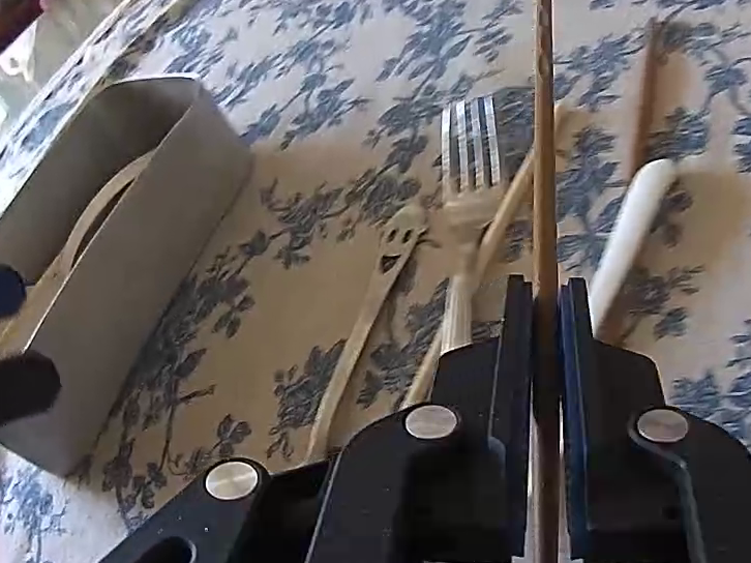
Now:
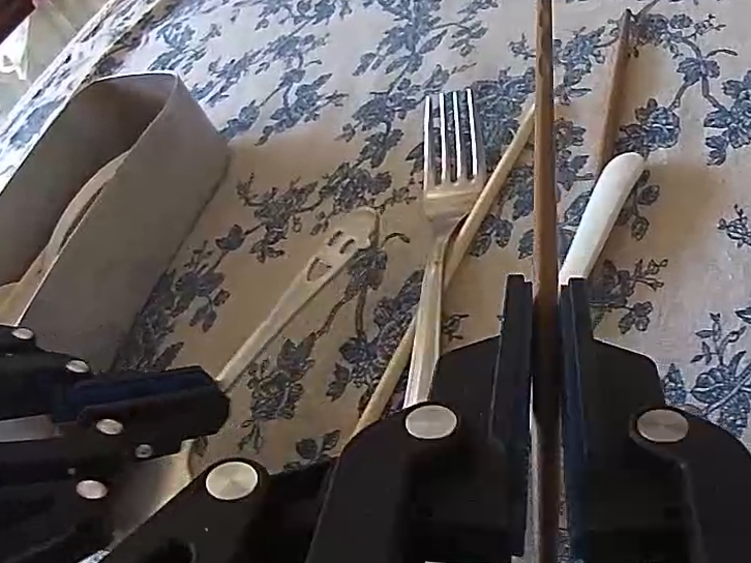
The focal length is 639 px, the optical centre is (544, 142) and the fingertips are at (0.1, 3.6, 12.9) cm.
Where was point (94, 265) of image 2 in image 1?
[115, 269]
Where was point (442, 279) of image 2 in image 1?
[469, 286]
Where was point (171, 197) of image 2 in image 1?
[192, 201]
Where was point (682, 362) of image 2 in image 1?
[717, 367]
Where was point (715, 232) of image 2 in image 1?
[747, 239]
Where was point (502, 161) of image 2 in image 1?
[523, 168]
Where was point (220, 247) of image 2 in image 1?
[244, 253]
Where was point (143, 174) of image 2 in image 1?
[164, 177]
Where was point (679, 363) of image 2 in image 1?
[714, 368]
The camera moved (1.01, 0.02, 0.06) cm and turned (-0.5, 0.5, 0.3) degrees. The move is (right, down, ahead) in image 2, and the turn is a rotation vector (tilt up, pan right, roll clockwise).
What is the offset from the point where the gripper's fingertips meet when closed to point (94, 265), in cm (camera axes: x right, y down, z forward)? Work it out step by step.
In image 1: (115, 269)
Lens distortion: too large to triangulate
Estimated depth ≈ 22.4 cm
Right of the camera ≈ -19.6 cm
Down from the camera ≈ 5.4 cm
Offset = (right, down, depth) - fingertips = (-19.6, 5.4, 22.4) - (0.1, 3.6, 12.9) = (-19.7, 1.8, 9.5) cm
Between the fingers? no
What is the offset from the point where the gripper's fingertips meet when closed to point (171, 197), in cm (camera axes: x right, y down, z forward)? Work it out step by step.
In image 1: (192, 201)
Lens distortion: too large to triangulate
Estimated depth ≈ 26.8 cm
Right of the camera ≈ -17.9 cm
Down from the camera ≈ 2.6 cm
Offset = (right, down, depth) - fingertips = (-17.9, 2.6, 26.8) - (0.1, 3.6, 12.9) = (-18.0, -1.0, 13.9) cm
Between the fingers? no
